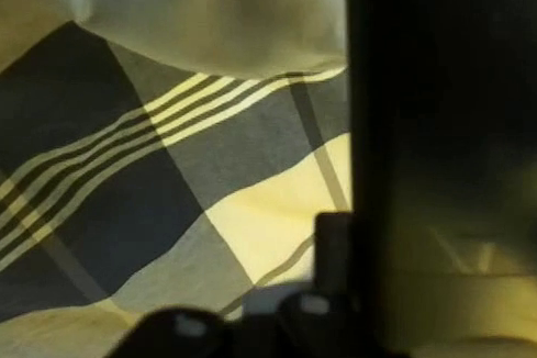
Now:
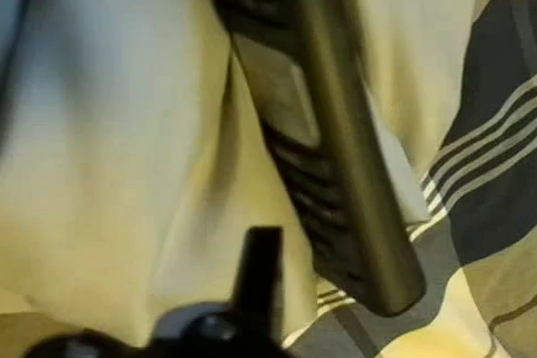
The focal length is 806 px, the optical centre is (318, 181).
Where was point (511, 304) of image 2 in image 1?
hidden
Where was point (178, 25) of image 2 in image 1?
out of view
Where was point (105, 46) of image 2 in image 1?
out of view
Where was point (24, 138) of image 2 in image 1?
out of view
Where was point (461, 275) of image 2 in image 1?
hidden
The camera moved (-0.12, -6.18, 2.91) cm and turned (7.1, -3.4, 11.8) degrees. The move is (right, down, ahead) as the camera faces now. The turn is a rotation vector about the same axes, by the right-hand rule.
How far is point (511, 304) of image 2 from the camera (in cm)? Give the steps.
Same point in image 1: hidden, so can't triangulate
Depth ≈ 49.9 cm
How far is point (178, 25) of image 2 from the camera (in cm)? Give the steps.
Same point in image 1: out of view, so can't triangulate
Depth ≈ 21.0 cm
